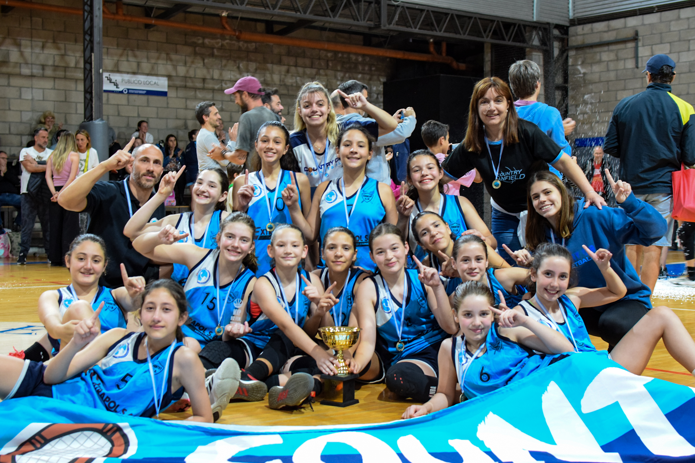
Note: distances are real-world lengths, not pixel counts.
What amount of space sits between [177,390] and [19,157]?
30.2 feet

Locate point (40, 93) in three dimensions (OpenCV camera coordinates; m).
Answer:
(-5.44, -2.44, 11.57)

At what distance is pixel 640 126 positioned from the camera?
16.2ft

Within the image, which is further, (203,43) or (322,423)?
(203,43)

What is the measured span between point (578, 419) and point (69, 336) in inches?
81.2

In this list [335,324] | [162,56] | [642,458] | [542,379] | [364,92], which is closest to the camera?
[642,458]

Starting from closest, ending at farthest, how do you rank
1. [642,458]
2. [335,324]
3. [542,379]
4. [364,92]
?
[642,458], [542,379], [335,324], [364,92]

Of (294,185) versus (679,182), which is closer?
(294,185)

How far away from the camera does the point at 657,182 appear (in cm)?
500

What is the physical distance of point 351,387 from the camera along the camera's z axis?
3070 millimetres

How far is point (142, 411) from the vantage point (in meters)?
2.56

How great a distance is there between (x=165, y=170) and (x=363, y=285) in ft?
27.3

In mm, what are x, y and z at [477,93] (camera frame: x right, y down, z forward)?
(721, -764, 3611)

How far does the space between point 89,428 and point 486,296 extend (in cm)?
161

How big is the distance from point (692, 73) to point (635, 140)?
8.25 m

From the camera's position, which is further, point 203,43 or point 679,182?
point 203,43

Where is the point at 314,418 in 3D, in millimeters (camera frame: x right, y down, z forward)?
(-146, 813, 2846)

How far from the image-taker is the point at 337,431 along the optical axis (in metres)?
2.33

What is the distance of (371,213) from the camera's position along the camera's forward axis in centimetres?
385

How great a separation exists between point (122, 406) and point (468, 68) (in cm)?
1389

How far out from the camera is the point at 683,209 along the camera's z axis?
16.4 ft

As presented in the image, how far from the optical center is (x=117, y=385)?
259 centimetres

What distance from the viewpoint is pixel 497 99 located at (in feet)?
11.7
